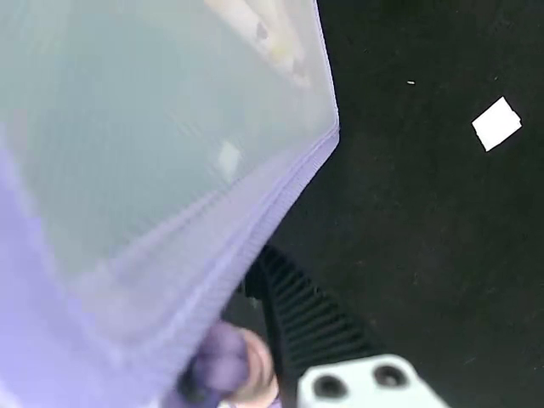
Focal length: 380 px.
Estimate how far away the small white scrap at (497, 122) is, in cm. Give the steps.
True span ≈ 2.4 cm
Edges: (478, 137), (512, 111)
Span in pixels = √((512 − 478)² + (137 − 111)²) = 43 px
Distance = focal length × true span / span in pixels = 380 × 2.4 / 43 = 21.2 cm
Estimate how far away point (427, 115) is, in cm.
23.0
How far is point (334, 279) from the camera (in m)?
0.259
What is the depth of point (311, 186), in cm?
24.2
